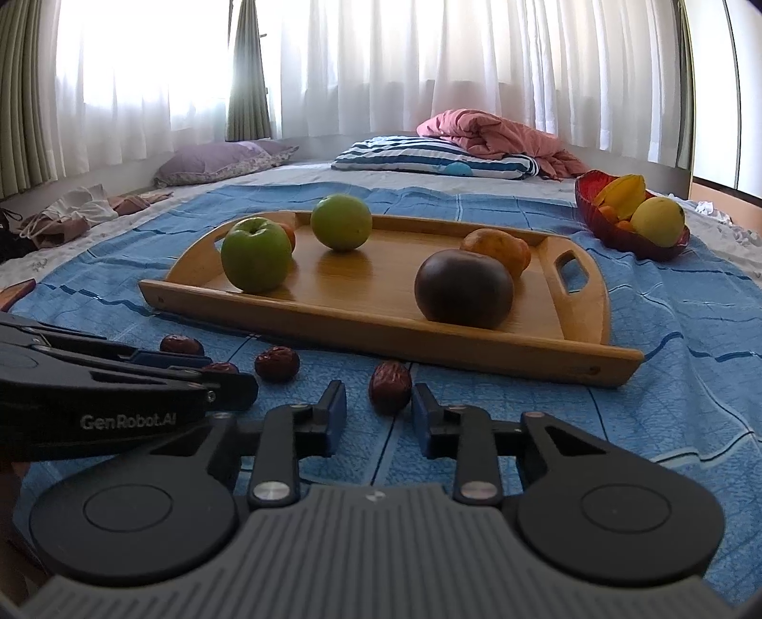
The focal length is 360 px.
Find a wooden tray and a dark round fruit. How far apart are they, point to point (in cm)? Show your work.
Wooden tray: pixel (345, 282), depth ~ 29.0 cm
Dark round fruit: pixel (466, 289), depth ~ 19.8 cm
Offset in the image plane ~ 7.7 cm
Depth offset = 29.0 - 19.8 = 9.2 cm
Straight-line distance = sqrt(offset in the image plane**2 + depth offset**2) = sqrt(7.7**2 + 9.2**2) = 12.0 cm
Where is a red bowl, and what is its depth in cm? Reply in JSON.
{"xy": [588, 185], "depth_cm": 49.1}
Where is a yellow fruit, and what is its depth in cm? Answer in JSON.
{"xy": [657, 220], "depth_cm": 36.3}
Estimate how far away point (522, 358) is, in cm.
18.0
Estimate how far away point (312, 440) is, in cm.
9.1
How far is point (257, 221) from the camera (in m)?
0.26
